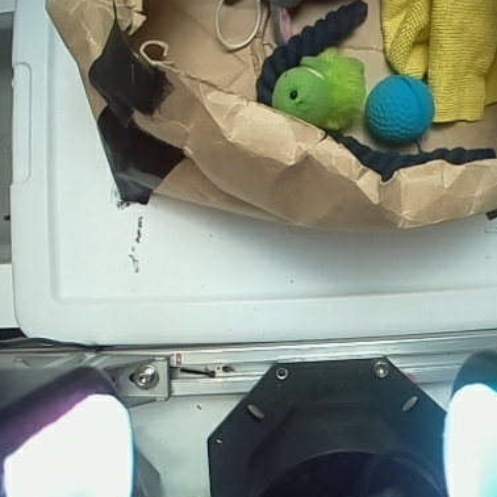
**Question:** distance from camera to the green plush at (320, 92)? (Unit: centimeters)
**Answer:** 24.6 centimeters from the camera.

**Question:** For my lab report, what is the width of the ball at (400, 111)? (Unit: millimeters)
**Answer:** Around 40 millimeters, I'd say.

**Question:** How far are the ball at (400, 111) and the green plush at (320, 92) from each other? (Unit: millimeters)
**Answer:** Estimated: 48 millimeters.

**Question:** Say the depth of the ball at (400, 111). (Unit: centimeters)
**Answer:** Close to 25.0 centimeters.

